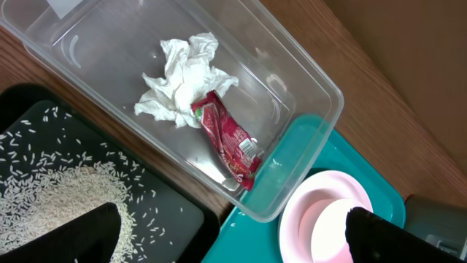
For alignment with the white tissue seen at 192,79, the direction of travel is left.
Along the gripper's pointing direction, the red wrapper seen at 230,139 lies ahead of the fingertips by 20.4 cm.
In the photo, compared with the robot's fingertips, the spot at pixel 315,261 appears lower.
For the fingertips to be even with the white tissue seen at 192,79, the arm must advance 20.4 cm.
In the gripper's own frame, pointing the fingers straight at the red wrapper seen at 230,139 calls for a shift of 0.4 cm left and 7.3 cm down.
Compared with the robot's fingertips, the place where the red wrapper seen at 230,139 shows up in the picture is higher.
